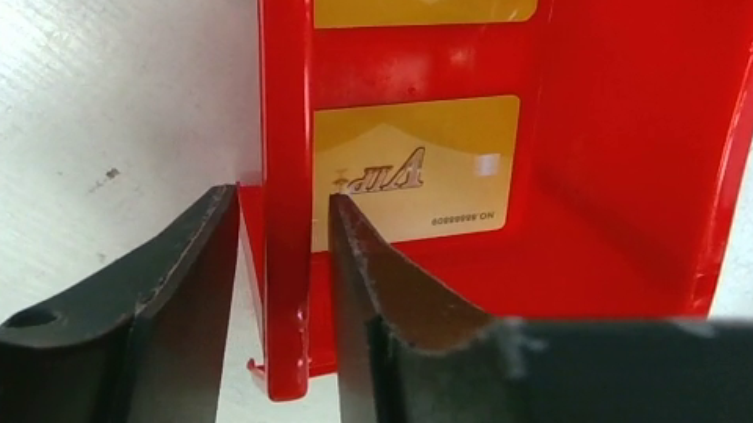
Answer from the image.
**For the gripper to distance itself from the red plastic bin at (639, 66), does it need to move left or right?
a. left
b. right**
a.

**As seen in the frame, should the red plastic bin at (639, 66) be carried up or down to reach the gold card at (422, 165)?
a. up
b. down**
b.

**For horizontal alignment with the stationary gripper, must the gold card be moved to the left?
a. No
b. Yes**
b.

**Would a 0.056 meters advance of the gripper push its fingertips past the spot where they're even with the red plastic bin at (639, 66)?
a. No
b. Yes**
b.

